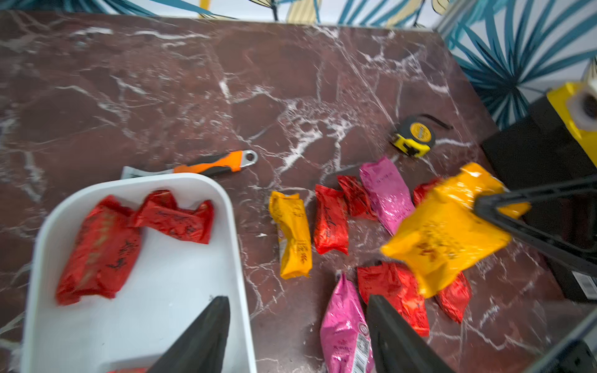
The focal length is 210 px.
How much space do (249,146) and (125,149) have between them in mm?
169

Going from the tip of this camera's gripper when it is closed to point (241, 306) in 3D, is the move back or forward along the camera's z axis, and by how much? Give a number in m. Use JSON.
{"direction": "forward", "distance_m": 0.108}

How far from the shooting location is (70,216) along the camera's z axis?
0.660ft

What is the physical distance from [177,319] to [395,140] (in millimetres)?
429

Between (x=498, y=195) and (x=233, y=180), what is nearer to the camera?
(x=498, y=195)

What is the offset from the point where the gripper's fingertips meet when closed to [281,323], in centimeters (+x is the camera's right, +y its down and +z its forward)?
(-2.1, 11.3, 16.9)

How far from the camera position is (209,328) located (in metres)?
0.075

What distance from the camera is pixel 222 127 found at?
0.336m

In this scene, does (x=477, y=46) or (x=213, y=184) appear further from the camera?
(x=477, y=46)

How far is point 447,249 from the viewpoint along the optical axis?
0.576 feet

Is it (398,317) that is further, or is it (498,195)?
(498,195)

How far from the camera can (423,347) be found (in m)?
0.064

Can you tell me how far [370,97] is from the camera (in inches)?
17.70

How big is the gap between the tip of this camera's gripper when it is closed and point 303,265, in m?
0.169

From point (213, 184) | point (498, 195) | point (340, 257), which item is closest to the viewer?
point (498, 195)

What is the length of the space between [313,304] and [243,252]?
11.4 cm

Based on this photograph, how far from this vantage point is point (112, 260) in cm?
22.3

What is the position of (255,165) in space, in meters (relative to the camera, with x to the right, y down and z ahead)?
(-0.066, -0.030, 0.328)

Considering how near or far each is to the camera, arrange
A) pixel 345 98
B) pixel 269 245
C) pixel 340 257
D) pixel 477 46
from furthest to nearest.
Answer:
pixel 477 46 → pixel 345 98 → pixel 340 257 → pixel 269 245

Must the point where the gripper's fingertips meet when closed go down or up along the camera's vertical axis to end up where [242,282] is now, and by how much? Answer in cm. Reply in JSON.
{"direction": "down", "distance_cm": 4.1}

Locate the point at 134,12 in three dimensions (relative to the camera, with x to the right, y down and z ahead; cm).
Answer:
(-29.9, -29.7, 38.1)

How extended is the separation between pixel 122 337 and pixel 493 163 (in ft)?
2.304

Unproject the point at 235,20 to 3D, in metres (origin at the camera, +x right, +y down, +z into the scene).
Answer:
(-0.131, -0.324, 0.436)

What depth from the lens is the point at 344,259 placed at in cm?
31.4

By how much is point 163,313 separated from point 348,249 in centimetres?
25.0

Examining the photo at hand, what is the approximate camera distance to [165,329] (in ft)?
0.765

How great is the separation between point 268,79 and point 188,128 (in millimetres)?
170
